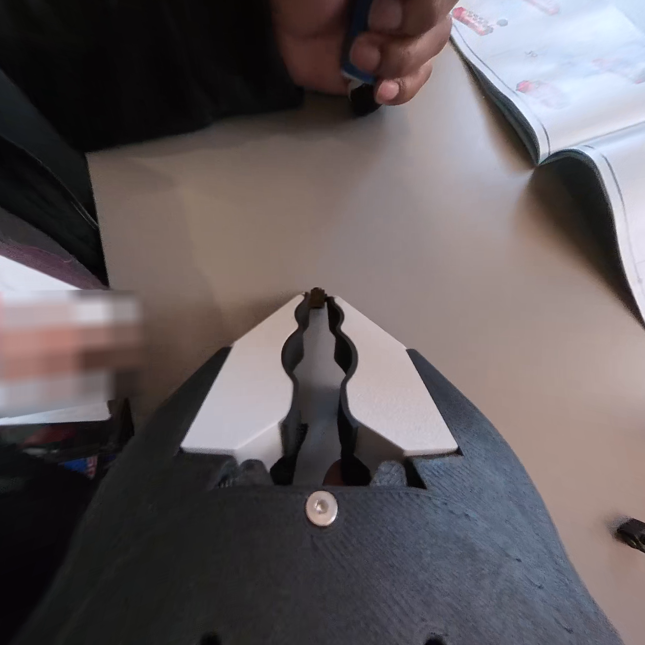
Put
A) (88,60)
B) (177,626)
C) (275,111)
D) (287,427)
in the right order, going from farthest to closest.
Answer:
(275,111), (88,60), (287,427), (177,626)

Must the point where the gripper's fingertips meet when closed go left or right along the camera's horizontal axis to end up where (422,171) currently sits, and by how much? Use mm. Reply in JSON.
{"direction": "right", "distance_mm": 69}

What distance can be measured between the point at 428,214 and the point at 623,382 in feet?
0.471

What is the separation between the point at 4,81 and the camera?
0.150 meters

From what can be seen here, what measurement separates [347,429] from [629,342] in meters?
0.186

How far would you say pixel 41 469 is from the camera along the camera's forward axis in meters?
0.116

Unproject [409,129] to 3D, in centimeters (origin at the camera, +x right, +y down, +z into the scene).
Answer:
(6.2, -13.8, 19.4)

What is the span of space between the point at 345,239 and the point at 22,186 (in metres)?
0.175

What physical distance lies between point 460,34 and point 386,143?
0.397ft

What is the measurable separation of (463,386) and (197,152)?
9.11 inches

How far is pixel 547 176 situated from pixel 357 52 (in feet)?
0.475

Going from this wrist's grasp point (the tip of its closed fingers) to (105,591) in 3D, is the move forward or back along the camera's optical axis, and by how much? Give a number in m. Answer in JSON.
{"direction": "back", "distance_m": 0.112}

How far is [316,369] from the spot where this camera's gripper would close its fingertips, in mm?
41

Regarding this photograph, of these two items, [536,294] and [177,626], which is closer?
[177,626]

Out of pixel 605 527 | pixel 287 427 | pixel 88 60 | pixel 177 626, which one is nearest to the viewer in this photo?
pixel 177 626

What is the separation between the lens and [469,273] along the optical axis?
0.543 ft

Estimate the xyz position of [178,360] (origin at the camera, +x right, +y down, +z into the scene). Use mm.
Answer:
(-83, 22, 155)

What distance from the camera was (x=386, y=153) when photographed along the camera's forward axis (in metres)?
0.189

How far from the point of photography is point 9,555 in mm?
113

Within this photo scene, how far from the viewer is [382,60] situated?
5.85 inches

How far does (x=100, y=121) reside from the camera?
0.578 feet

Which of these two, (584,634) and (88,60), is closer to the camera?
(584,634)

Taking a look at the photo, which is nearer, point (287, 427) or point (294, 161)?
point (287, 427)

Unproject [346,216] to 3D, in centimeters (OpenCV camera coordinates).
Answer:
(1.6, -7.0, 17.7)

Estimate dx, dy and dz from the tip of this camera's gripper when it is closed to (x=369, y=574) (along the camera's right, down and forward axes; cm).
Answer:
(0.9, 5.5, -11.0)

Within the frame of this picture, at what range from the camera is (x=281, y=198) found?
0.595 feet

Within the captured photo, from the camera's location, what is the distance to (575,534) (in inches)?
5.14
